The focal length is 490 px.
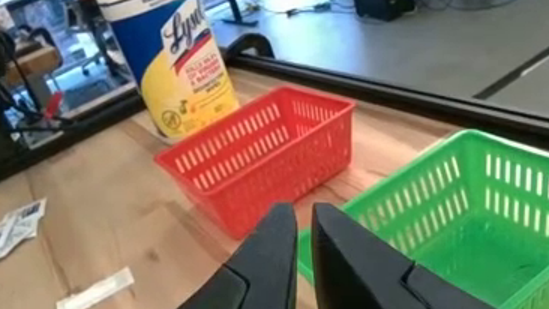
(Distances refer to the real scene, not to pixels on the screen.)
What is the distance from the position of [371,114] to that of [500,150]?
8.37 inches

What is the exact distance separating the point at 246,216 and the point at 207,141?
104 mm

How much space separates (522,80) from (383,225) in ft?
6.66

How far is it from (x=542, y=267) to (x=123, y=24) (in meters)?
0.44

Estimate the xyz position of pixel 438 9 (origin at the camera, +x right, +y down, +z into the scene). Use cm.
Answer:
(103.6, -91.5, 308.8)

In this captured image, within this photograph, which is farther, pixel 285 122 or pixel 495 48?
pixel 495 48

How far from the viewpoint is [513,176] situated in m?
0.29

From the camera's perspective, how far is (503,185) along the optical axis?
0.30 meters

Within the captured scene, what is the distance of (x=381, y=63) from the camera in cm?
258.6

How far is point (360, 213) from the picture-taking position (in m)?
0.29

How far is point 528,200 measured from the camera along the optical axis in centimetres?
29.0

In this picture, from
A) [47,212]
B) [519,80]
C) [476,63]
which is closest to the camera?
[47,212]

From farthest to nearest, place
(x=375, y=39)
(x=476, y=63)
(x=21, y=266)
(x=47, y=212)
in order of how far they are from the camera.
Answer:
(x=375, y=39) > (x=476, y=63) > (x=47, y=212) > (x=21, y=266)

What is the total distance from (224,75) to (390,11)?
2748 mm

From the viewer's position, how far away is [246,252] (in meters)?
0.08

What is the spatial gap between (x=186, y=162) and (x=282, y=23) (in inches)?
144.81

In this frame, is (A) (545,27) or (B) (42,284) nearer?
(B) (42,284)

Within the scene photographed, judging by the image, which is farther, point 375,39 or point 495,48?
point 375,39

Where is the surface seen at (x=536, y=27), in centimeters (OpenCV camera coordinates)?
(129.2, -62.6, 241.5)

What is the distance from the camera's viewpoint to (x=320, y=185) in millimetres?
419

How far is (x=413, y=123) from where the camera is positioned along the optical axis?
46.2cm

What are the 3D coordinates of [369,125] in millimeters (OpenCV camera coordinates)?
(94, -29, 485)

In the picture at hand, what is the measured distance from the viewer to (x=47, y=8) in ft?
12.65
